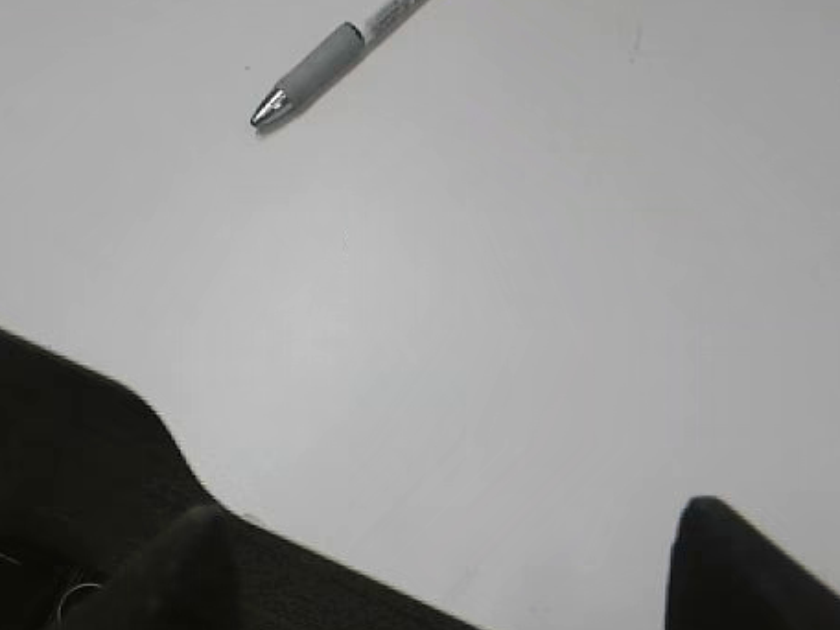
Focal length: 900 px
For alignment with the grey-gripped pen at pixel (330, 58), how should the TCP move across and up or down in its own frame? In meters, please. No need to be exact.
left 0.04 m and up 0.04 m
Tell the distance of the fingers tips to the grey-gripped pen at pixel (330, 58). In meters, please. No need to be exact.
0.27 m
